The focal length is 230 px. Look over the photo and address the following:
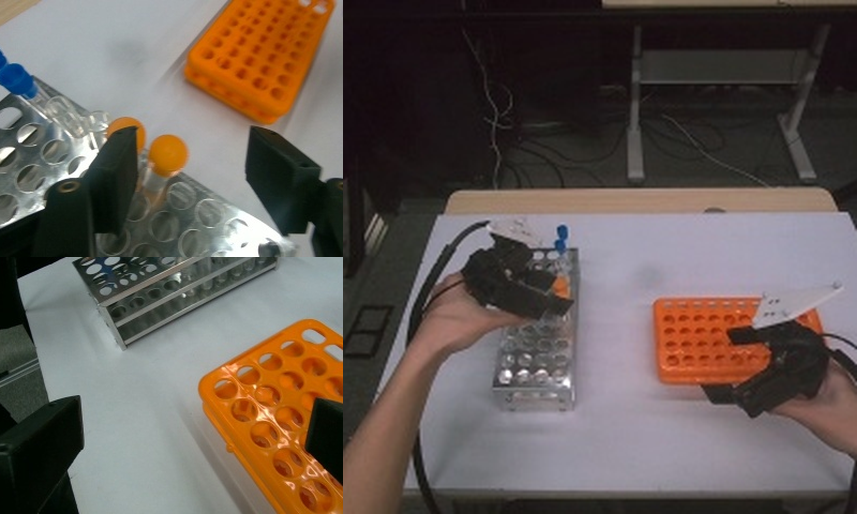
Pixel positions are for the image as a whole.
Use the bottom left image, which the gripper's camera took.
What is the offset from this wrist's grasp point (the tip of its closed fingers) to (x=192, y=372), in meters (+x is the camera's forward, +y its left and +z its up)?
(0.145, -0.015, 0.021)

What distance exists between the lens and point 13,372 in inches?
49.02

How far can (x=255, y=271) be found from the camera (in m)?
0.31

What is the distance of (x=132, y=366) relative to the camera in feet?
0.91

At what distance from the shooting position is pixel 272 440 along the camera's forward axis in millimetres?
159

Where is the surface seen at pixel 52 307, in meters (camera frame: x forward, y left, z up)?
(0.364, 0.188, 0.123)

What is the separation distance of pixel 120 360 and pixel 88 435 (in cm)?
9.7

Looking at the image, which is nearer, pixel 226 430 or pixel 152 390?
pixel 226 430

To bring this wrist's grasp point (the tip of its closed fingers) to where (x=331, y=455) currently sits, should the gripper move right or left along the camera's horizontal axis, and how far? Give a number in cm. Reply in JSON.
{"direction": "right", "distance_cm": 4.6}

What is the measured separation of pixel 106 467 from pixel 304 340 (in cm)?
20.8

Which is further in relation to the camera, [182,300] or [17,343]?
[17,343]

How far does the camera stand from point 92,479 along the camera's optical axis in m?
0.21

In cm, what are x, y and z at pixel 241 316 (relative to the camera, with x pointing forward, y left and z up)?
(28.8, -8.7, 8.6)

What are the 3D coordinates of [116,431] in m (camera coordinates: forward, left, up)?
(0.236, 0.056, -0.046)

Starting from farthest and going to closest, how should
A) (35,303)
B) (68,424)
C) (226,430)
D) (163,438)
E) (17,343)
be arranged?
(17,343), (35,303), (163,438), (226,430), (68,424)

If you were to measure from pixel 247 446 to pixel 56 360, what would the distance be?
0.26 meters

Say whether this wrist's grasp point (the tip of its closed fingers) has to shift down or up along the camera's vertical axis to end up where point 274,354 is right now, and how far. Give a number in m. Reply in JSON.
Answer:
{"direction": "up", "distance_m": 0.033}

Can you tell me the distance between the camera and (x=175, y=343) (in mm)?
284

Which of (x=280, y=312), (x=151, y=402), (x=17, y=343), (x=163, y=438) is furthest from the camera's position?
(x=17, y=343)

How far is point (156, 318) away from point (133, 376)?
0.260 feet

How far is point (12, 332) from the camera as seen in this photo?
4.764ft

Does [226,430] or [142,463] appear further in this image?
[142,463]

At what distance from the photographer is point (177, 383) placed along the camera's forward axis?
25.3 cm

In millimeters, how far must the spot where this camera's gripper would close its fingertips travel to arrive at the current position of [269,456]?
79

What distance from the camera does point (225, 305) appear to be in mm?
302

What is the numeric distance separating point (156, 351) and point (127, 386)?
55 mm

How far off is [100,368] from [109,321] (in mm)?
61
